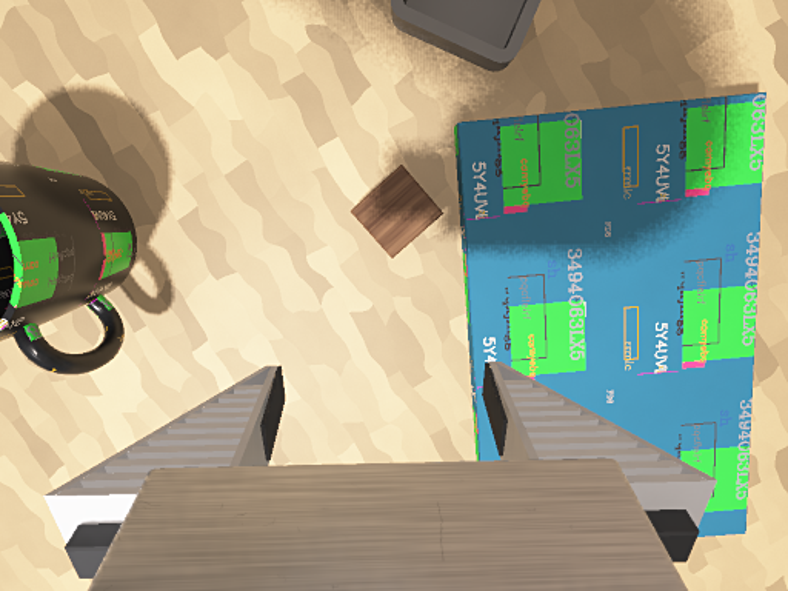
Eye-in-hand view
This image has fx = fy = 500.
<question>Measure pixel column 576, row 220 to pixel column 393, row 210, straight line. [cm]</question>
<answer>10 centimetres</answer>
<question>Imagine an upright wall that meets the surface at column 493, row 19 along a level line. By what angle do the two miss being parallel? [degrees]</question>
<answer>90 deg</answer>
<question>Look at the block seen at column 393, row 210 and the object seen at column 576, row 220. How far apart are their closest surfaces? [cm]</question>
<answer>1 centimetre</answer>
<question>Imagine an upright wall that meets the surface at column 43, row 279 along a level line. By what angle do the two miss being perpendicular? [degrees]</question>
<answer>89 deg</answer>
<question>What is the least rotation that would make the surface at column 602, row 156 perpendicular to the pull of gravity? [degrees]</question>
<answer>0 deg</answer>
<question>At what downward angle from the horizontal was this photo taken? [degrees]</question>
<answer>79 deg</answer>
